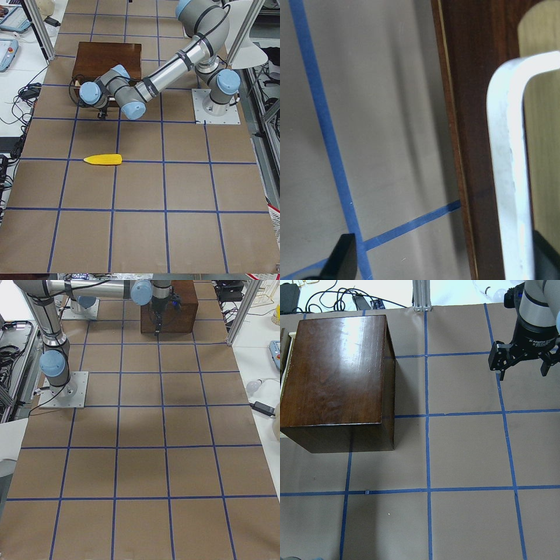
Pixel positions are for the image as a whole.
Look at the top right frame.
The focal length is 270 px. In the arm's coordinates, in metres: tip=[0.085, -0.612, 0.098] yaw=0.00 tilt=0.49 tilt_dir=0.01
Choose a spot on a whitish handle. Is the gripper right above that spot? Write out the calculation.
Whitish handle: at (510, 175)
Going straight down, the gripper lands at: (377, 193)
Gap right in the image ≈ 0.017 m
Gap up in the image ≈ 0.044 m
Image right, in the arm's axes = (cos(yaw), sin(yaw)) = (cos(0.00), sin(0.00)) = (1.000, 0.000)
Image up, in the arm's axes = (-sin(yaw), cos(yaw)) = (0.000, 1.000)
Move = gap right × image right + gap up × image up = 0.017 × (1.000, 0.000) + 0.044 × (0.000, 1.000) = (0.017, 0.044) m
Target = tip + move = (0.085, -0.612) + (0.017, 0.044) = (0.102, -0.568) m
Distance to move = √(0.017² + 0.044²) = 0.047 m
Lined up (within 0.02 m)? 0.047 ≥ 0.02, so no
